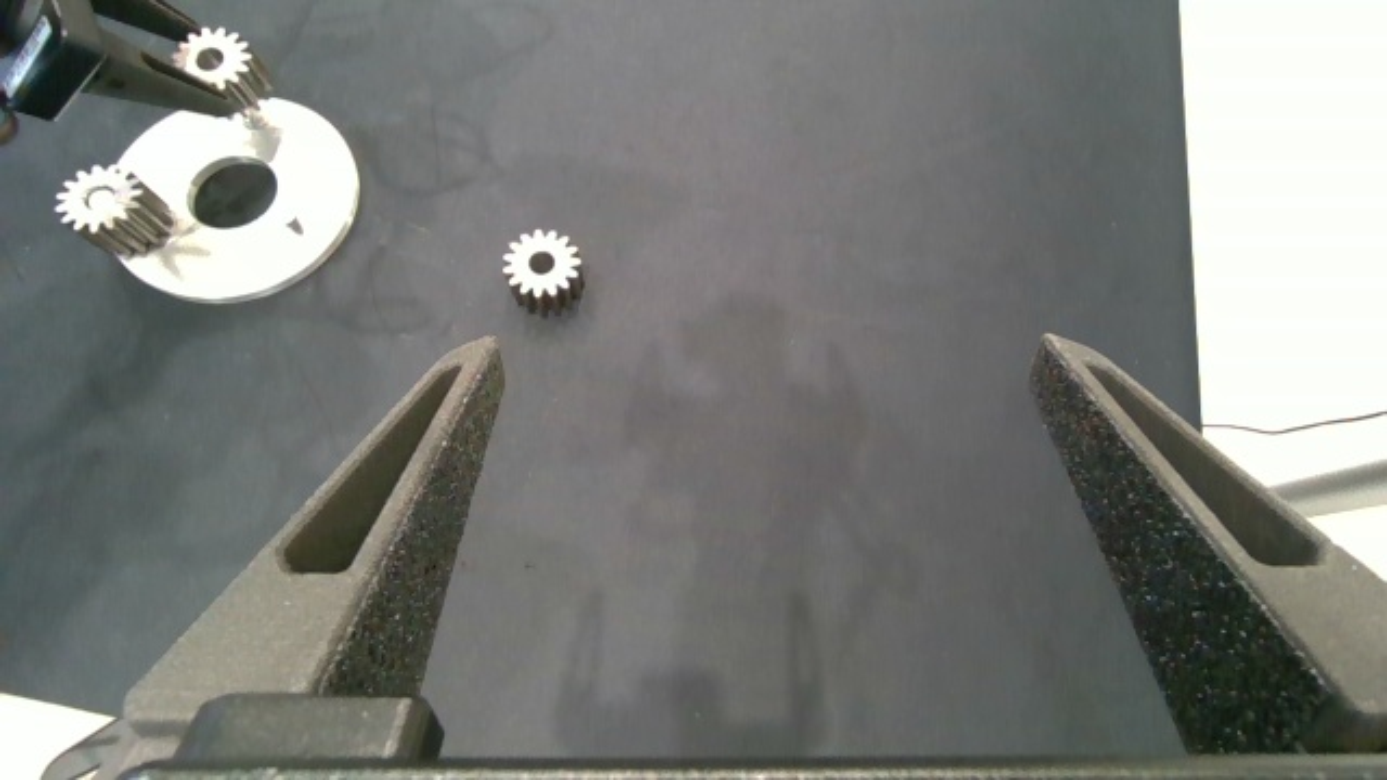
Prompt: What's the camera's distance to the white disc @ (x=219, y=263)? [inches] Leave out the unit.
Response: 15.5

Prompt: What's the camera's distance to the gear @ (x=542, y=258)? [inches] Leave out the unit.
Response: 15.6

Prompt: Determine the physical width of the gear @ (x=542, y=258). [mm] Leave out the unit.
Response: 40

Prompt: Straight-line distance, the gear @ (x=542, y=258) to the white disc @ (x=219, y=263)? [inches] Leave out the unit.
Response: 7.2

